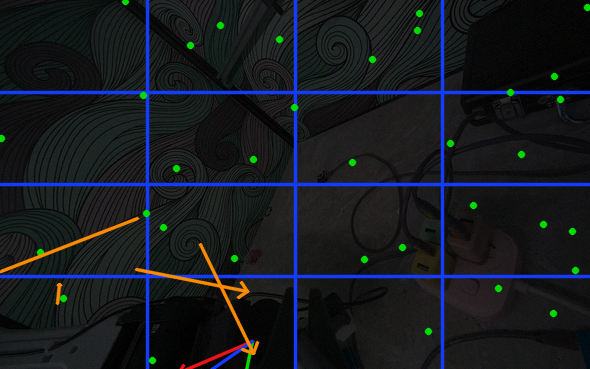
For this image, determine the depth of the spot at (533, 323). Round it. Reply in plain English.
Depth: 8 inches.
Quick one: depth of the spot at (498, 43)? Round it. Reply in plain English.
Approximately 13 inches.
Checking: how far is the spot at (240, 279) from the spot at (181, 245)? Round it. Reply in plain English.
~9 inches
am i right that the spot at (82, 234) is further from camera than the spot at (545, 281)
Yes.
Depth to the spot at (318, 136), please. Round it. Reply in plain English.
It's about 31 inches away.
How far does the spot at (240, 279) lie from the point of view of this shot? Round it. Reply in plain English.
Depth: 27 inches.
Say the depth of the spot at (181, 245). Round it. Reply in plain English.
About 27 inches.
